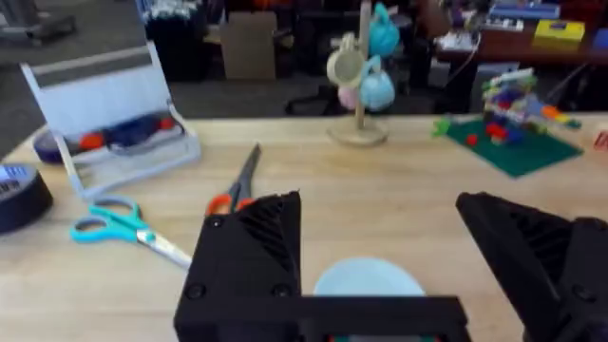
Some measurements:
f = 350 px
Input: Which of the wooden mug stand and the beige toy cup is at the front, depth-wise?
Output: beige toy cup
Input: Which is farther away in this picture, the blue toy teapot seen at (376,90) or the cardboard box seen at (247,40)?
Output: cardboard box
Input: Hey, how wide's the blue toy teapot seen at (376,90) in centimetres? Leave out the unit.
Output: 4.8
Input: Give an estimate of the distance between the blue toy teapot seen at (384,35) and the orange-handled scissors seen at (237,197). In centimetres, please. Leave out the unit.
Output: 36.3
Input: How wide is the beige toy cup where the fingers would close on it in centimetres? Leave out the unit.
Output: 5.3
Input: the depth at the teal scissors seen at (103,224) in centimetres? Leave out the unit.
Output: 44.9
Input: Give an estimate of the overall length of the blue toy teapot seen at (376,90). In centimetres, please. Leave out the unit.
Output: 7.0
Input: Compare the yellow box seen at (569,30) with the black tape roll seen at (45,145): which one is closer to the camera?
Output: black tape roll
